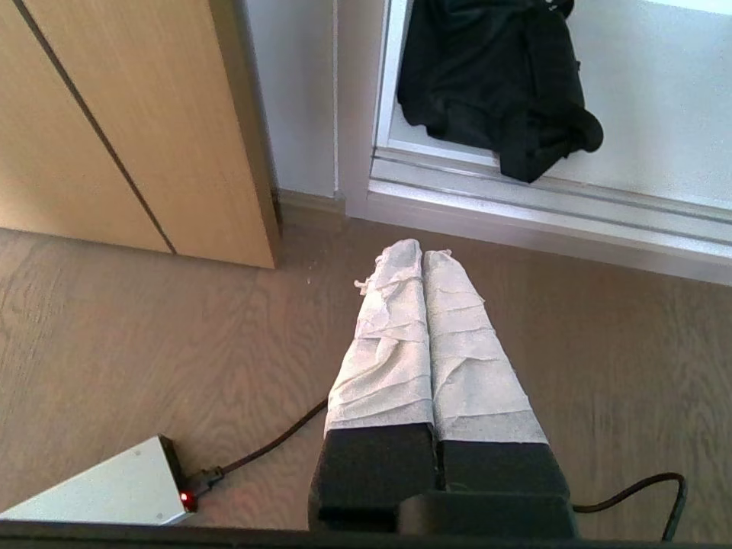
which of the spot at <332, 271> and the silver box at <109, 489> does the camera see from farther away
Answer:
the spot at <332, 271>
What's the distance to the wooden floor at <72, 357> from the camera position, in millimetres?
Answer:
around 715 millimetres
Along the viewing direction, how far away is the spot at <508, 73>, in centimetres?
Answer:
around 77.1 centimetres
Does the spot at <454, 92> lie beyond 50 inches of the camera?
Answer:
no
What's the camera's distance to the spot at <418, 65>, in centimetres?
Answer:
around 75.6 centimetres
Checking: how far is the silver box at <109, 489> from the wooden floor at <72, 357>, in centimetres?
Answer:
around 21.8 centimetres
